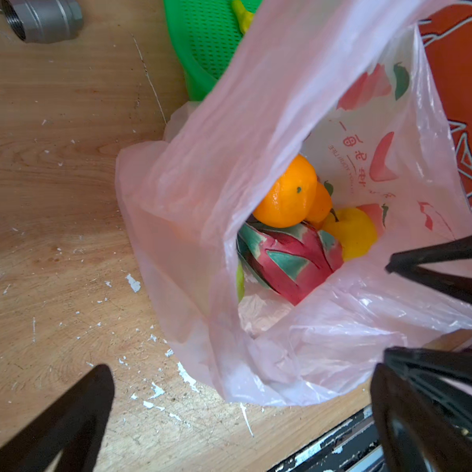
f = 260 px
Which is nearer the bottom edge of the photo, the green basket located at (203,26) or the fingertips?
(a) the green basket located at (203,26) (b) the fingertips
b
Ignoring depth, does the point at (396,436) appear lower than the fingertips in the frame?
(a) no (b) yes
b
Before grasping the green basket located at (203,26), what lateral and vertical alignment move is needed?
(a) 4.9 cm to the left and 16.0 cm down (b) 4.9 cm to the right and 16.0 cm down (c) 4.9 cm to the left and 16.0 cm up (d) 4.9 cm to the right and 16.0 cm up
c
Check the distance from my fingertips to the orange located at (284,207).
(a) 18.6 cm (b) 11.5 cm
a
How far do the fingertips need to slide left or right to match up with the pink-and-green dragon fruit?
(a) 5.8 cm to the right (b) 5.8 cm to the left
a
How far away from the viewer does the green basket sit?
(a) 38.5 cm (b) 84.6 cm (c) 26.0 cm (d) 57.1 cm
a
